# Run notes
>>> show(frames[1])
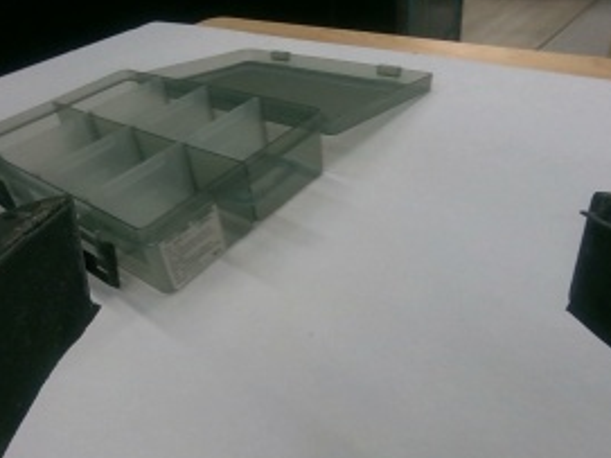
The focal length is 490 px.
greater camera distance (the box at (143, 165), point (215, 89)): Point (215, 89).
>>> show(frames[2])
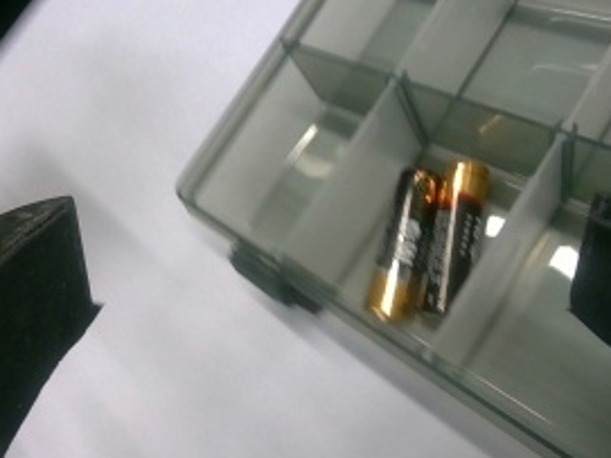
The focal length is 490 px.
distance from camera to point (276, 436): 0.163 m.
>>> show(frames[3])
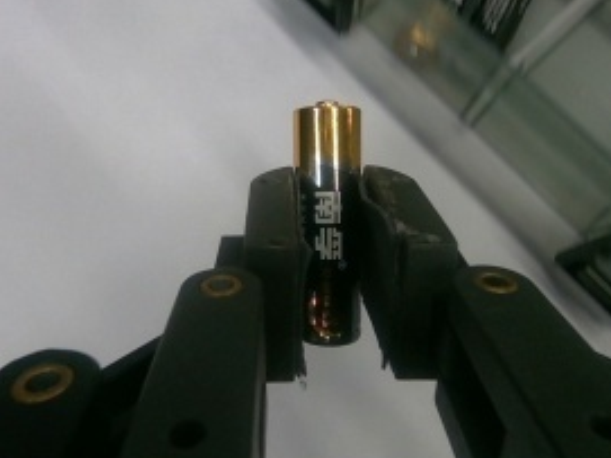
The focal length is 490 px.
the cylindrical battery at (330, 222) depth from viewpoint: 0.094 m.
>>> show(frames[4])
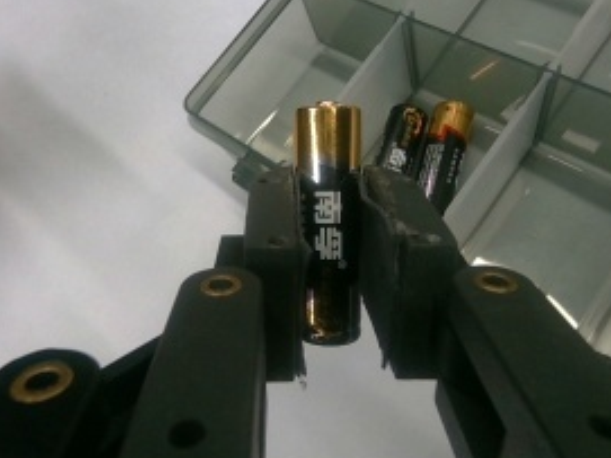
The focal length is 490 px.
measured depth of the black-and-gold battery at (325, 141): 0.089 m.
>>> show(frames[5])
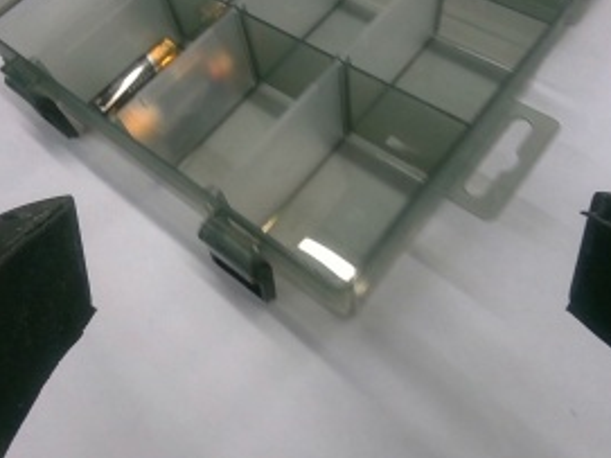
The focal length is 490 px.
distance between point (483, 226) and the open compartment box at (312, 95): 0.075 m.
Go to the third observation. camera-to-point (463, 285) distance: 0.072 m.
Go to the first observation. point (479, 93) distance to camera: 0.352 m.
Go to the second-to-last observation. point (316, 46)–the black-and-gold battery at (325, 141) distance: 0.134 m.
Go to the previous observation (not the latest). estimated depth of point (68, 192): 0.226 m.
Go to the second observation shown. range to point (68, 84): 0.295 m.
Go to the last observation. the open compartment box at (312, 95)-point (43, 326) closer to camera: Point (43, 326).
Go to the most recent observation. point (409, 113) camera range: 0.160 m.
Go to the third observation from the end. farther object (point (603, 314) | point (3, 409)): Point (603, 314).
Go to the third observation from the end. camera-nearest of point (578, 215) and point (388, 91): Point (578, 215).
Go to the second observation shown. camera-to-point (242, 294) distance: 0.187 m.
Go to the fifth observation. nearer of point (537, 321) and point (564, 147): Point (537, 321).
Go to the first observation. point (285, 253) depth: 0.242 m.
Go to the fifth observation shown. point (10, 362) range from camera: 0.065 m.
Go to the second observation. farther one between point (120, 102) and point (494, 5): Point (120, 102).
